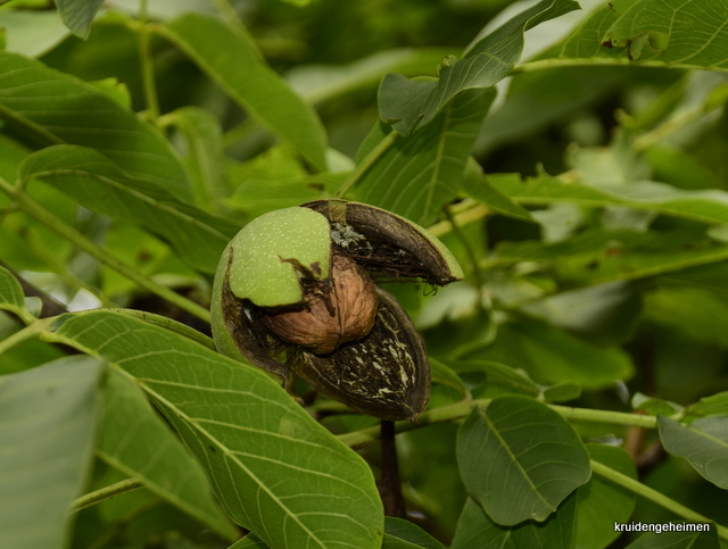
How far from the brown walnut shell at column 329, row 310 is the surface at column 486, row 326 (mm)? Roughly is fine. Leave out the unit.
169
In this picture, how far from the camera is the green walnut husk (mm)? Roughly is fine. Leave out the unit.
297
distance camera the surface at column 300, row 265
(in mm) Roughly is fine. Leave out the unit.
292
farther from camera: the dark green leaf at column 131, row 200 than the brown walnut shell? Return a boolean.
True
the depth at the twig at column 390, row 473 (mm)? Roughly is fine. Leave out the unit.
345
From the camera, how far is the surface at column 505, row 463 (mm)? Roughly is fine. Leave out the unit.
339
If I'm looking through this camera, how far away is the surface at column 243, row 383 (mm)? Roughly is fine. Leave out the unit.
277
